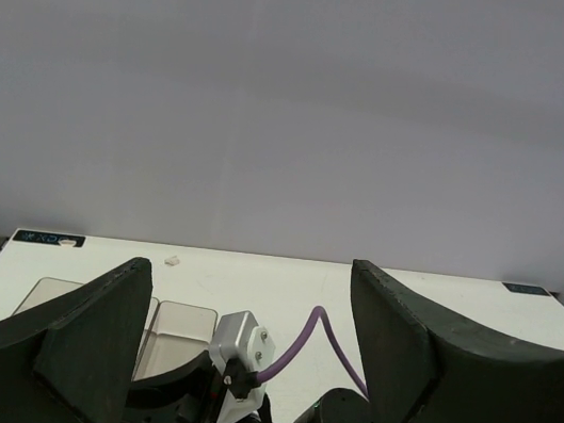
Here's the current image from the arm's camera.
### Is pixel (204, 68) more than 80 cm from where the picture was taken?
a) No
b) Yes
a

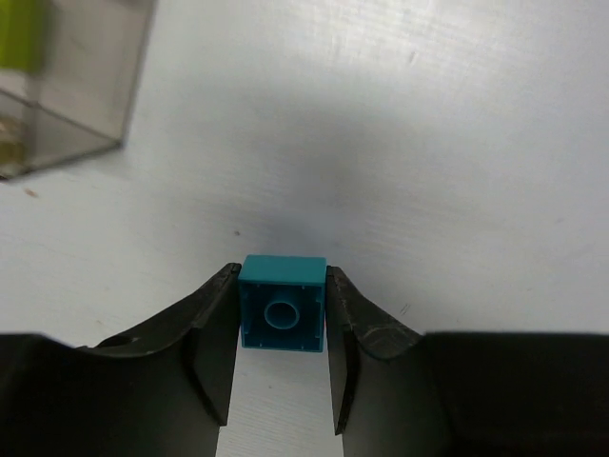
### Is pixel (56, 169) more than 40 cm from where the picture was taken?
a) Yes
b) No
b

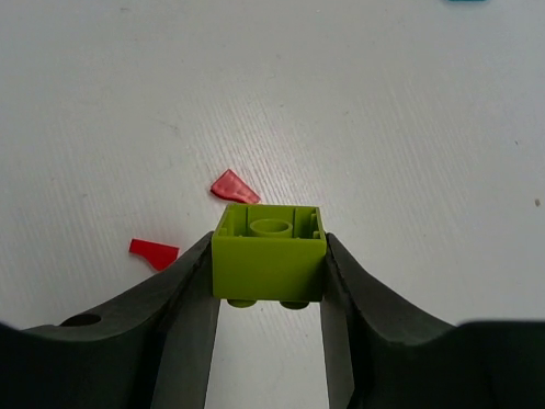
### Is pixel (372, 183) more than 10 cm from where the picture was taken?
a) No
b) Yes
b

